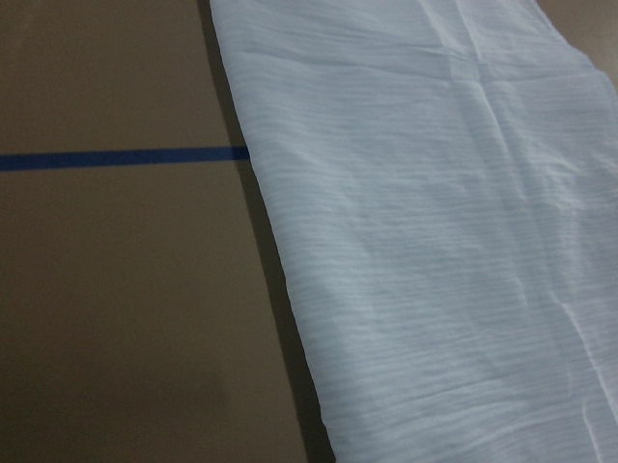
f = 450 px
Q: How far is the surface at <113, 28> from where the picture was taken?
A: That's 26.3 centimetres.
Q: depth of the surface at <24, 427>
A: About 18.7 centimetres from the camera.
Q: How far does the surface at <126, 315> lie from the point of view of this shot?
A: Looks like 21.2 centimetres.
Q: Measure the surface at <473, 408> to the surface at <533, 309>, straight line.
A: 7.3 centimetres or so.
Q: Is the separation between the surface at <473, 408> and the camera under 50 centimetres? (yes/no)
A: yes
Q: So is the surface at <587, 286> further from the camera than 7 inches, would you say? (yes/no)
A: yes
